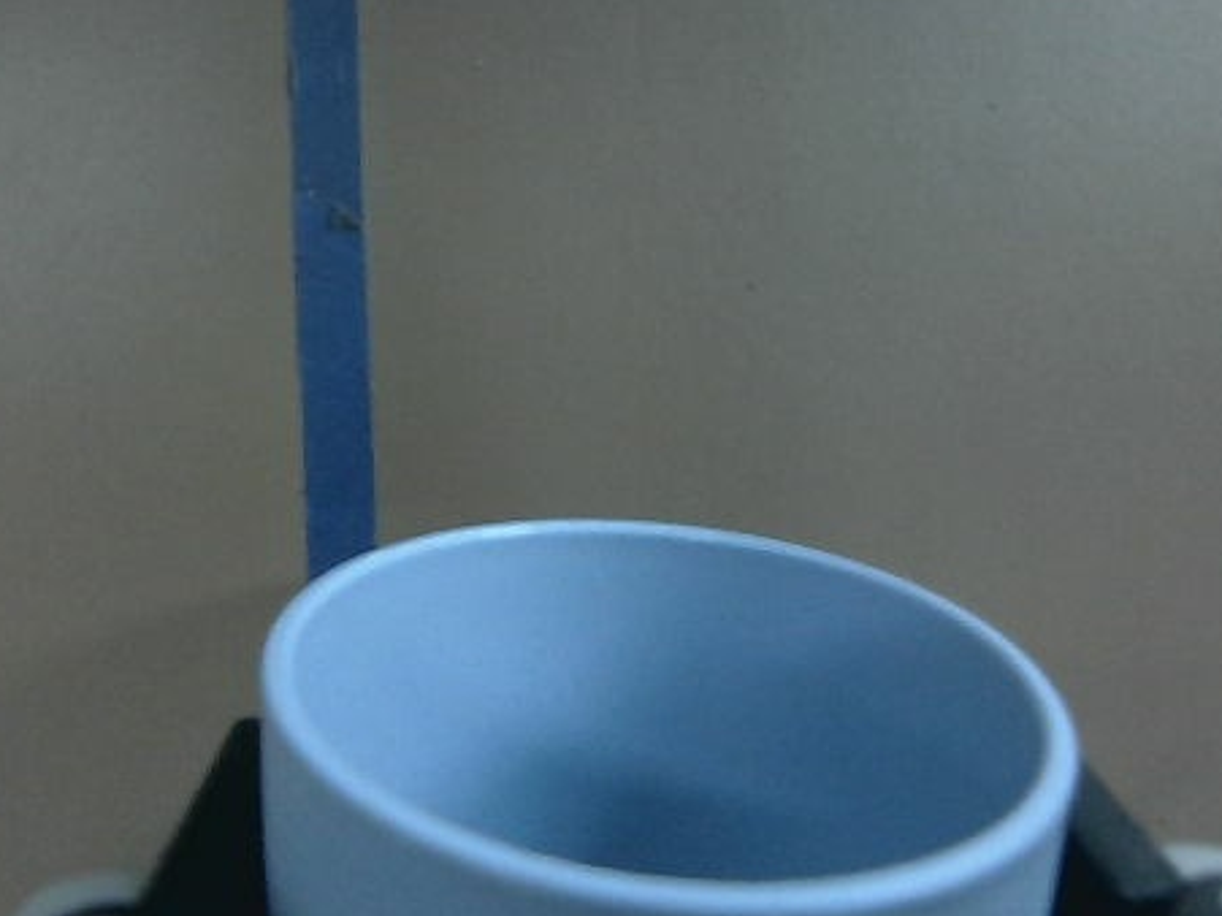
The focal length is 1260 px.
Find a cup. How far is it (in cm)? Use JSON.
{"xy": [554, 730], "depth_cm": 16.0}
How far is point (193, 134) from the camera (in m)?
0.180
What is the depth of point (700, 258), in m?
0.195
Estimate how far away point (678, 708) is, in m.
0.161
